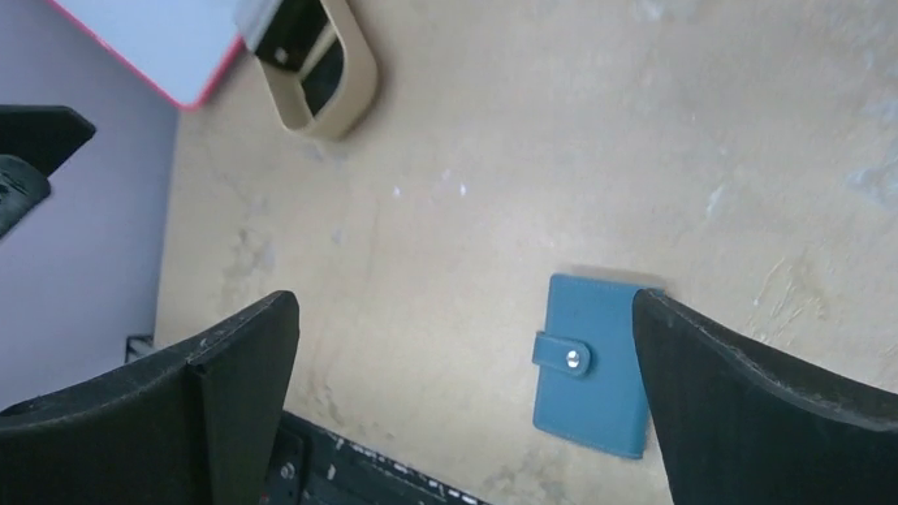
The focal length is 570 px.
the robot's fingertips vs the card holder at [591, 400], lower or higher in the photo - higher
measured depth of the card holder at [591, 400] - 35.4 cm
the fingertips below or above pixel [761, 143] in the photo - below
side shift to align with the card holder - right: 7.8 cm
